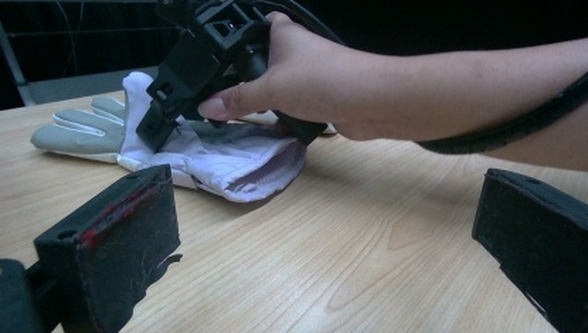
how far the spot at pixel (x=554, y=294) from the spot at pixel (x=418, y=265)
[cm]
11.6 cm
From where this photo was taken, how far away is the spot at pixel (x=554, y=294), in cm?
6.4 cm
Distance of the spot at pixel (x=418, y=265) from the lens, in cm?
17.5 cm
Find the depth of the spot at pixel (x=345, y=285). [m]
0.163 m
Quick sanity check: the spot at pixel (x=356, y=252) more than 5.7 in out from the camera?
Yes
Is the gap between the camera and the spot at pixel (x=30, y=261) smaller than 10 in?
Yes
